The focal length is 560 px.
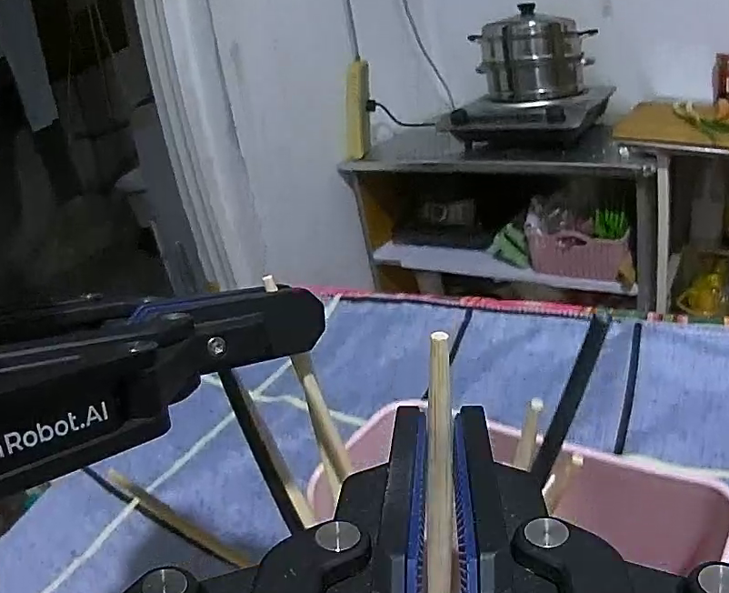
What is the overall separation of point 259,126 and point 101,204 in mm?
2340

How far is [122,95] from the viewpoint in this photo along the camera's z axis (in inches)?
108.87

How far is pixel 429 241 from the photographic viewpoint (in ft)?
4.64

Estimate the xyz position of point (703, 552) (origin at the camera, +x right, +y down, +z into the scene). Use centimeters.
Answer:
(11.1, 8.9, 14.9)

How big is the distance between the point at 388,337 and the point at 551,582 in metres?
0.46

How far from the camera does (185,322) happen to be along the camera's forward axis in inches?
4.86

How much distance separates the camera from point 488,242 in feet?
4.33

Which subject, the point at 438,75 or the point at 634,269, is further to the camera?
the point at 438,75

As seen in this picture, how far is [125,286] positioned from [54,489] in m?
2.46

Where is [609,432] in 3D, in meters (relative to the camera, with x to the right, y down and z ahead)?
(0.171, 0.098, 0.361)

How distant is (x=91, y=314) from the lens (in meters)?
0.15

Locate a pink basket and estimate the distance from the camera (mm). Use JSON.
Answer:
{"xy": [700, 506], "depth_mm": 155}

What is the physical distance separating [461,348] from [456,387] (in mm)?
51

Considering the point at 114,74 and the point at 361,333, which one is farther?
the point at 114,74

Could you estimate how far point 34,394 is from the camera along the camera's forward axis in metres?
0.08

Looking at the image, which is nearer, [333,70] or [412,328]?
[412,328]

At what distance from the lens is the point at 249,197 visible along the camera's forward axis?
46.75 inches

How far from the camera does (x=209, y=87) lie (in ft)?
3.54
